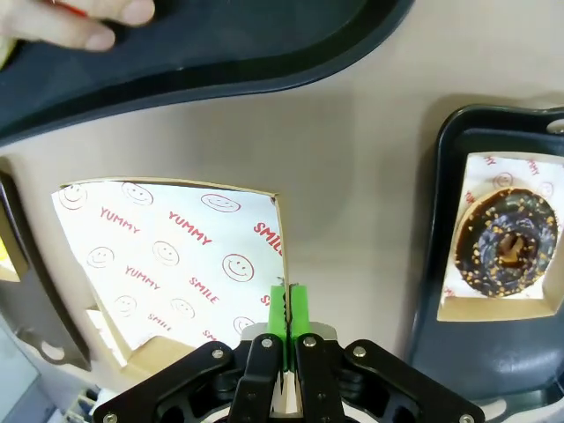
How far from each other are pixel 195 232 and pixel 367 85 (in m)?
0.158

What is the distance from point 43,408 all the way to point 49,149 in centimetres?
485.9

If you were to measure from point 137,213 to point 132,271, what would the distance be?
0.039 m

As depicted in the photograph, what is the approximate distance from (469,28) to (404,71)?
0.212 feet

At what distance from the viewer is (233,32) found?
8.23 inches

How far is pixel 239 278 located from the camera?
0.508 feet

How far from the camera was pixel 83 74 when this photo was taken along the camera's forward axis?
0.243 metres

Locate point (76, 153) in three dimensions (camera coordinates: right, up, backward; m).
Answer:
(-0.218, 0.069, -0.283)

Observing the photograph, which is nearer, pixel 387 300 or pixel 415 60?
pixel 415 60

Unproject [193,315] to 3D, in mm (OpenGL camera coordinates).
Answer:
(-52, -56, -174)

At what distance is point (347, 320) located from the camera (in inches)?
12.12

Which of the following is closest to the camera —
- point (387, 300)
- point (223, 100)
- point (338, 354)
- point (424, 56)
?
point (338, 354)

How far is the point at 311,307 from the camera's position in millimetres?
308

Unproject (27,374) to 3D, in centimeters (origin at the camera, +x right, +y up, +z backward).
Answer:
(-334.5, -204.6, -283.6)

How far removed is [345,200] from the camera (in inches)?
9.94

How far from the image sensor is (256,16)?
200mm

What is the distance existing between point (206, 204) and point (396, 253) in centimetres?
18.7

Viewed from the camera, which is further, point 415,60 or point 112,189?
point 415,60

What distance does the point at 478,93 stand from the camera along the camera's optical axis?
19.4 cm

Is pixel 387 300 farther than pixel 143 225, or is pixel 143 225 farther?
pixel 387 300

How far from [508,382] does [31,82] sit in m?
0.699

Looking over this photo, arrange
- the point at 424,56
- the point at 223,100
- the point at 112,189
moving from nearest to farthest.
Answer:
the point at 112,189 → the point at 424,56 → the point at 223,100

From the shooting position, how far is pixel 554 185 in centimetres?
18.9
